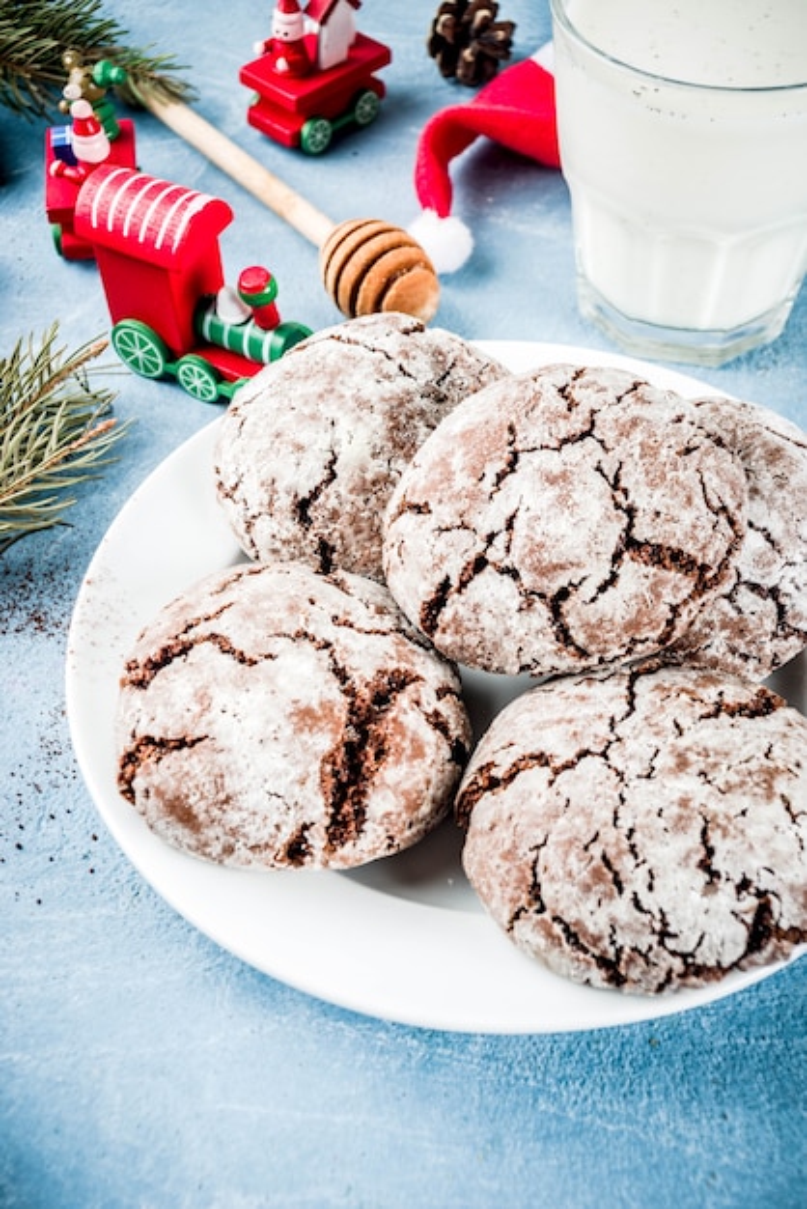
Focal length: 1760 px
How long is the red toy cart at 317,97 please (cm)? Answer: 4.8
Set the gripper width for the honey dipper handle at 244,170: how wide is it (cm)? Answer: 0.9
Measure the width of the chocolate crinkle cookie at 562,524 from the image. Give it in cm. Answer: 7.9
